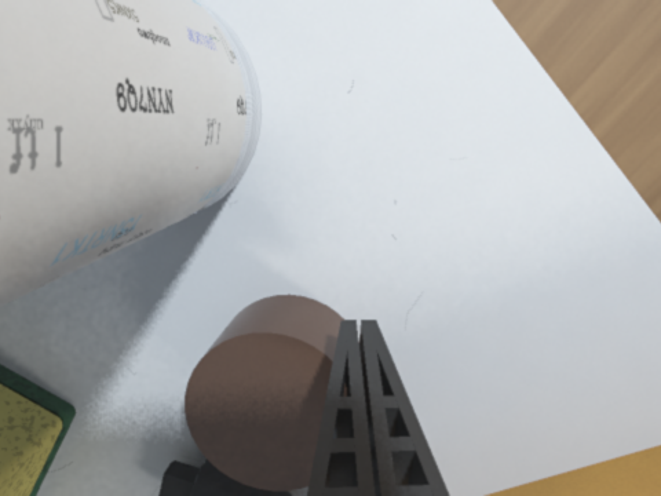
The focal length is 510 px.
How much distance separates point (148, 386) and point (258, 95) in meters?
0.095

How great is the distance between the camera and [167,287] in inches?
5.89

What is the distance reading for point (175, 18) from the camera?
0.087 metres

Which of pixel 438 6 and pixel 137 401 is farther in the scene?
pixel 137 401

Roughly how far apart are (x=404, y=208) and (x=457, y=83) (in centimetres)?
3.4

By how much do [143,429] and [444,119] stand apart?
5.16 inches

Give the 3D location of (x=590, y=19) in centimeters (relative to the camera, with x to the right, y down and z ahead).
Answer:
(6.1, -5.4, 12.0)

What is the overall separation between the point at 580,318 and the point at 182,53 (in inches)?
4.66

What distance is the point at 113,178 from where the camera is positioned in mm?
67

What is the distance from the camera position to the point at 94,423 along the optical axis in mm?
164

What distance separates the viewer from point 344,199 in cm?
13.7

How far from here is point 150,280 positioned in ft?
0.491

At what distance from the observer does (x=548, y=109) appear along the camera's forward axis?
125 mm

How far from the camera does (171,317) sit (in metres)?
0.152

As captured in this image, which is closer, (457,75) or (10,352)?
(457,75)

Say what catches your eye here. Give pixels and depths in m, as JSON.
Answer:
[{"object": "cylinder", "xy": [265, 391], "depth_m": 0.124}]

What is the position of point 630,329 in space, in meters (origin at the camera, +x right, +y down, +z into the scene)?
(0.081, 0.022, 0.136)
